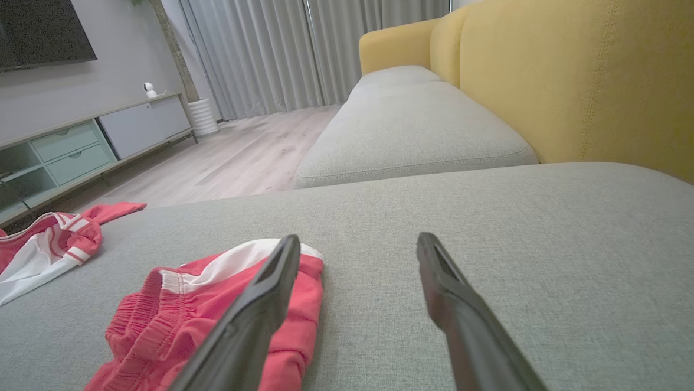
Tell me the depth offset from the low cabinet at pixel (x=82, y=143) to pixel (x=318, y=53). (Unit: meters) Return JSON.

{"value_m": 1.65}

Looking at this photo, what's the depth of pixel (x=205, y=68) in meters? Return JSON.

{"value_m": 3.84}

Looking at this photo, is pixel (x=187, y=71) or pixel (x=628, y=208) farther from where the picture was taken? Return JSON.

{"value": "pixel (x=187, y=71)"}

